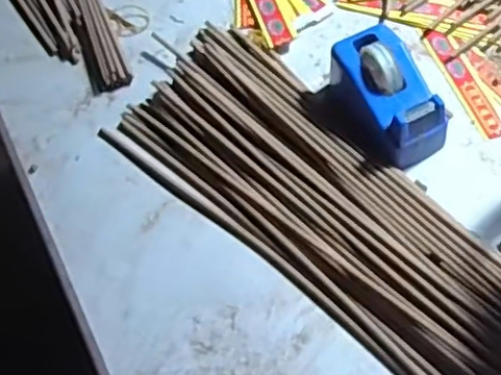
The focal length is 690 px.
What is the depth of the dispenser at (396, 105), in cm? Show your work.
Opposite edges: (347, 38), (429, 158)
Actual size: about 11.0 cm
Size in the image = sqrt((429 - 347)^2 + (158 - 38)^2) = 145 px
Depth = focal length * actual size / size in the image = 690 * 11.0 / 145 = 52.3 cm
